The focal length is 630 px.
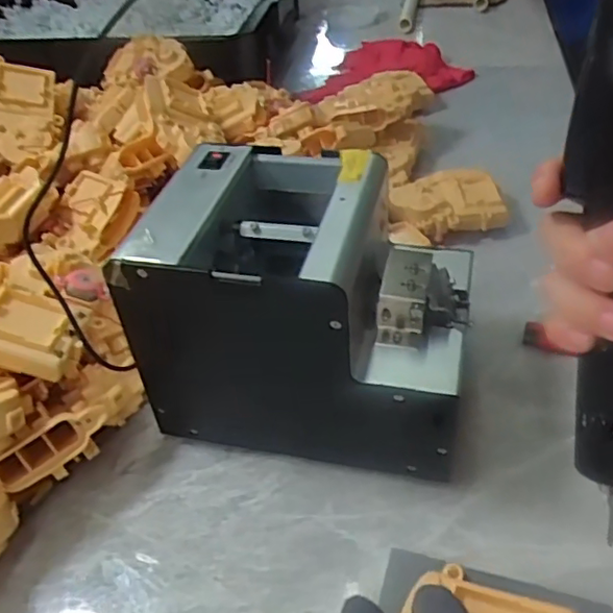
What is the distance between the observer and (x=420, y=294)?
341 millimetres

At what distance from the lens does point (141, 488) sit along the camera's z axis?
38.4 centimetres

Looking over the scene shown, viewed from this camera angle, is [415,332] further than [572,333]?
Yes

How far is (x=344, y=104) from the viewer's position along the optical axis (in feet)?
2.00

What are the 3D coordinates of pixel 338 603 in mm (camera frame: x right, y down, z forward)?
(16, 152, 322)

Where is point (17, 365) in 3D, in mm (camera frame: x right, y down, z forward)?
(-161, 33, 351)

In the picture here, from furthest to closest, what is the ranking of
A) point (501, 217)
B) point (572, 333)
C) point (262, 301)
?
1. point (501, 217)
2. point (262, 301)
3. point (572, 333)

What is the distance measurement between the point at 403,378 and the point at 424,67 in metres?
0.57

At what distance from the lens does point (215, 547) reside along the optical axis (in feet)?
1.15

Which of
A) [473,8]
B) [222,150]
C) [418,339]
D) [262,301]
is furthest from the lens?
[473,8]

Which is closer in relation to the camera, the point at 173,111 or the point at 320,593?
the point at 320,593

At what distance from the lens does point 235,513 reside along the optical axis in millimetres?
366

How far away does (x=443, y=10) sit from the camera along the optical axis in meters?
0.97

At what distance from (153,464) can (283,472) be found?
8.2 cm

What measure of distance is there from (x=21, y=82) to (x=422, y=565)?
1.817 feet

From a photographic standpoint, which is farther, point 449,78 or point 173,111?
point 449,78

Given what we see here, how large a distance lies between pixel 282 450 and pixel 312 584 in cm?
8.2

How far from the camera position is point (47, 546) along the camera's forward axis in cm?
35.9

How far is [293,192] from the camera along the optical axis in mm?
399

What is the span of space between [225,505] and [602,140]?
275mm

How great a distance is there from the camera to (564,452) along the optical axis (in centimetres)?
37.5

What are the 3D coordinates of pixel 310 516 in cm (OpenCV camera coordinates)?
(0.2, 12.0, 36.1)

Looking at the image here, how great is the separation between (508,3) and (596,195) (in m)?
0.87
